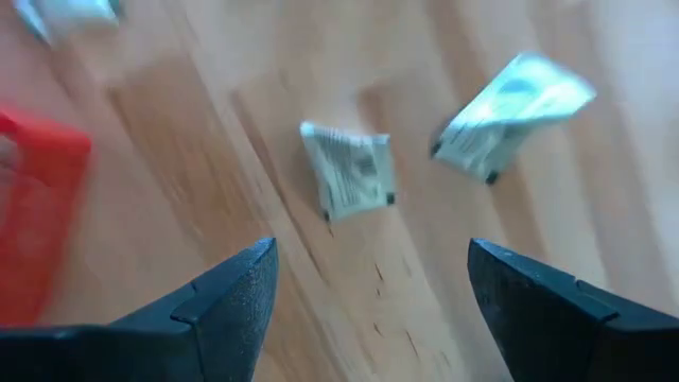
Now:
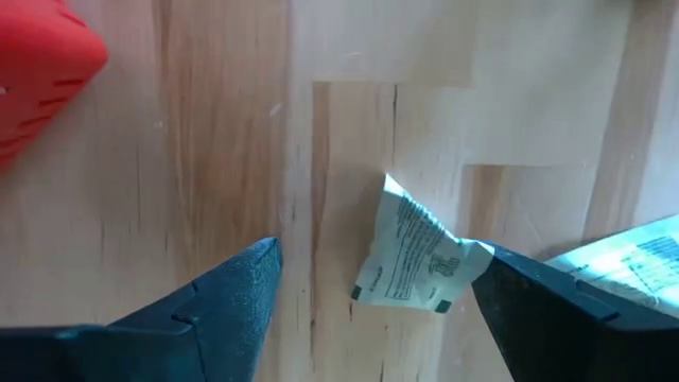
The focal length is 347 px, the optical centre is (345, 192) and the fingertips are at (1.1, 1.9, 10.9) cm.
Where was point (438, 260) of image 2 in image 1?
[360, 163]
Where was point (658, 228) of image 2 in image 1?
[504, 75]
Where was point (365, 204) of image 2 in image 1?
[301, 152]
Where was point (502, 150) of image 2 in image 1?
[370, 74]
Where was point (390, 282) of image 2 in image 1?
[341, 195]
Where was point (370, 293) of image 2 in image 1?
[333, 210]
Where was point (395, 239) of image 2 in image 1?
[327, 163]
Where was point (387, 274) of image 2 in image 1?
[335, 190]
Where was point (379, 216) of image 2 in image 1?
[309, 154]
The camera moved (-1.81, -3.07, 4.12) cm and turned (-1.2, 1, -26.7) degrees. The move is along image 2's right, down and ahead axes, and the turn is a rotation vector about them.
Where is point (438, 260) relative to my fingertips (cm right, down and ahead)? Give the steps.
Match in image 1: (360, 163)
Lens distortion: small
Corrected for the turn = (360, 163) rotated by (1.2, -1, 26.7) degrees = (367, 164)
Disparity in y = 164 − 260 = -96 px
Pixels from centre = 164 − 192 = -28 px
Depth = (focal length × move down − pixels from centre × move ahead) ÷ disparity = (347 × (-3.07) − (-28) × 4.12) ÷ (-96) = (-1065.29 − (-115.36)) ÷ (-96) = -949.93 ÷ (-96) = 9.9 cm
Right of the camera = (x − centre x) × depth ÷ focal length = (438 − 345) × 9.9 ÷ 347 = 2.7 cm
Down from the camera = (y − centre y) × depth ÷ focal length = (260 − 192) × 9.9 ÷ 347 = 1.9 cm
From the fingertips = (right, down, depth) − fingertips = (2.7, 1.9, 9.9) − (1.1, 1.9, 10.9) = (1.6, 0.0, -1.0) cm
Between the fingers? yes
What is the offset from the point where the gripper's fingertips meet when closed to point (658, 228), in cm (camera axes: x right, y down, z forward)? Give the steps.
Match in image 1: (504, 75)
Lens distortion: small
Corrected for the turn = (504, 75) rotated by (1.2, -1, 26.7) degrees = (535, 151)
Disparity in x = 535 − 658 = -123 px
Pixels from centre = 535 − 345 = 190 px
Depth = (focal length × move right − pixels from centre × move ahead) ÷ disparity = (347 × (-1.81) − 190 × 4.12) ÷ (-123) = (-628.07 − 782.8) ÷ (-123) = -1410.87 ÷ (-123) = 11.5 cm
Right of the camera = (x − centre x) × depth ÷ focal length = (658 − 345) × 11.5 ÷ 347 = 10.4 cm
Down from the camera = (y − centre y) × depth ÷ focal length = (228 − 192) × 11.5 ÷ 347 = 1.2 cm
From the fingertips = (right, down, depth) − fingertips = (10.4, 1.2, 11.5) − (1.1, 1.9, 10.9) = (9.3, -0.7, 0.6) cm
Between the fingers? no
